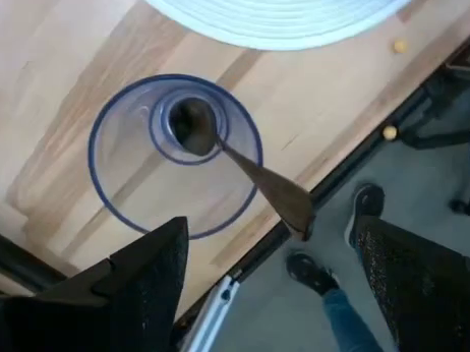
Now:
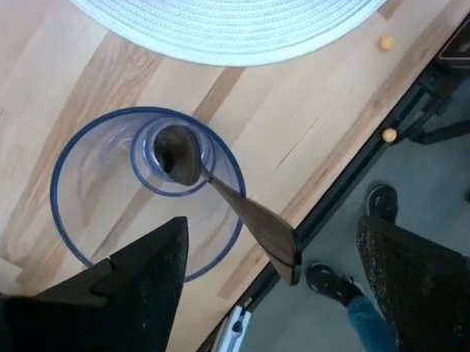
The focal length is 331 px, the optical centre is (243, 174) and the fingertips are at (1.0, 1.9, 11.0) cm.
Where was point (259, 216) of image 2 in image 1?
[277, 184]
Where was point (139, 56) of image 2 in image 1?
[166, 27]
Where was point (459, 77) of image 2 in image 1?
[461, 86]
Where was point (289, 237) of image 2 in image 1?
[307, 203]
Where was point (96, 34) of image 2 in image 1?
[126, 0]
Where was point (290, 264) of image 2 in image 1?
[302, 228]
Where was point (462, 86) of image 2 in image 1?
[463, 95]
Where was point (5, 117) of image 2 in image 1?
[28, 71]
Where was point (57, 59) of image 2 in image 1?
[85, 20]
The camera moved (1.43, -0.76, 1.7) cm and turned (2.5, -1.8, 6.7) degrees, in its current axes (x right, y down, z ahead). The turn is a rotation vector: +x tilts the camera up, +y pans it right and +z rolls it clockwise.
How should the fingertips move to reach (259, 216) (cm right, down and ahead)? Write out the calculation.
In image 1: (277, 184)
Lens distortion: small
Corrected for the turn = (277, 184) rotated by (-2.5, 1.8, -6.7) degrees = (289, 194)
Shift in x = 289 - 259 = 30 px
Pixels from centre = 289 - 243 = 46 px
Depth = (focal length · move right - pixels from centre · move ahead) / shift = (331 · 1.43 - 46 · 1.7) / 30 = (473.33 - 78.2) / 30 = 395.13 / 30 = 13.2 cm
Right of the camera = (x - centre x) · depth / focal length = (259 - 243) · 13.2 / 331 = 0.6 cm
Down from the camera = (y - centre y) · depth / focal length = (216 - 174) · 13.2 / 331 = 1.7 cm
Offset = (right, down, depth) - fingertips = (0.6, 1.7, 13.2) - (1.0, 1.9, 11.0) = (-0.4, -0.2, 2.2) cm
Between the fingers? no
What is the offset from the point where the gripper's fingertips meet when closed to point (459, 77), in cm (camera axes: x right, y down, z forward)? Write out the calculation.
In image 1: (461, 86)
Lens distortion: small
Corrected for the turn = (461, 86) rotated by (-2.5, 1.8, -6.7) degrees = (462, 74)
Shift in x = 462 - 459 = 3 px, too small to triangulate
Depth by eye ≈ 26.4 cm
Right of the camera ≈ 17.5 cm
Down from the camera ≈ -7.8 cm
Offset = (right, down, depth) - fingertips = (17.5, -7.8, 26.4) - (1.0, 1.9, 11.0) = (16.5, -9.7, 15.4) cm
Between the fingers? no
